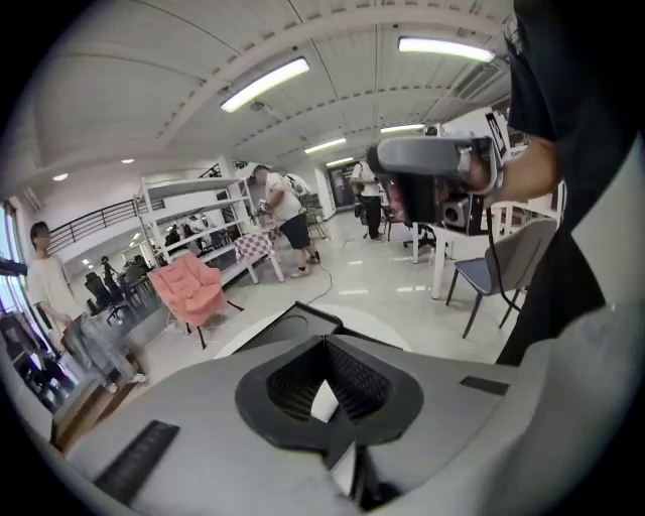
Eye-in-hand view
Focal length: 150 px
I'd like to know the distance between the surface at column 241, row 204 and the surface at column 280, row 304. Give it in centimetres. I'd say 277 centimetres.
Where in the image do you see the pink armchair, and how far from the camera (in centimetres)? column 192, row 286, 148 centimetres
